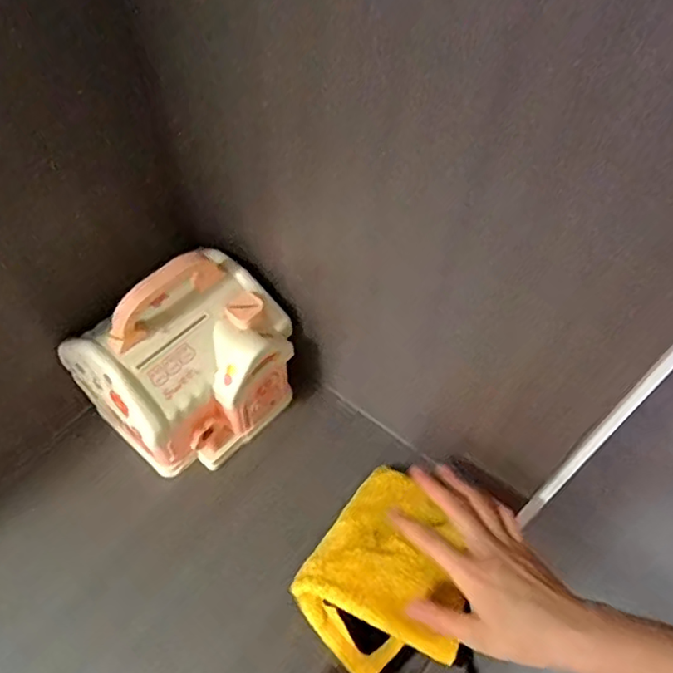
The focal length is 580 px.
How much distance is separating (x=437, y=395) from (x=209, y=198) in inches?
11.12

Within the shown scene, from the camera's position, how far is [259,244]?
55.4 cm

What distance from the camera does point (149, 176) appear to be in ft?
1.882

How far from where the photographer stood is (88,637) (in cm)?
60.3

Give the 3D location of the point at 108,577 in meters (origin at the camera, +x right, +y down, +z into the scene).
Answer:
(-0.250, 0.265, 0.636)

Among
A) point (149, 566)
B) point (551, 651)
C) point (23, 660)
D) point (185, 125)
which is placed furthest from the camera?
point (149, 566)

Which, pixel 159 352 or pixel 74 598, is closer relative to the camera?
pixel 159 352

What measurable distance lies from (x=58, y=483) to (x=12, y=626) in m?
0.142

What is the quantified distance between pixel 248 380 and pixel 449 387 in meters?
0.189

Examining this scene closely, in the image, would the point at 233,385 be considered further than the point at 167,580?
No

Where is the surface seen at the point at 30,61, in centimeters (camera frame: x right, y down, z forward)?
(-26.8, -24.1, 50.7)

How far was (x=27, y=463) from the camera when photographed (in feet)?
2.066

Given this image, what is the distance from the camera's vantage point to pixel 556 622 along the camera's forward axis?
410mm

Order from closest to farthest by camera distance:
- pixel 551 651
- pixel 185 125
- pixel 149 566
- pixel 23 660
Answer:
pixel 551 651 < pixel 185 125 < pixel 23 660 < pixel 149 566

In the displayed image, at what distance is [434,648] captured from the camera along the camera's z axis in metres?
0.464

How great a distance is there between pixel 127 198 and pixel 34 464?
0.307 m

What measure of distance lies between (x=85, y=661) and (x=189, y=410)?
294 mm

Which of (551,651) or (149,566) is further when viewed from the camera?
(149,566)

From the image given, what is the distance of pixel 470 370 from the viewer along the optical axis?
1.606ft

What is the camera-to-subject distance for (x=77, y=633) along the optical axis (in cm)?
60.0

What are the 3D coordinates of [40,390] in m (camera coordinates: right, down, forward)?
(-0.325, 0.059, 0.635)

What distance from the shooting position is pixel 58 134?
54.7cm

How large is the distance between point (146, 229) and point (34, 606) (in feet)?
1.324
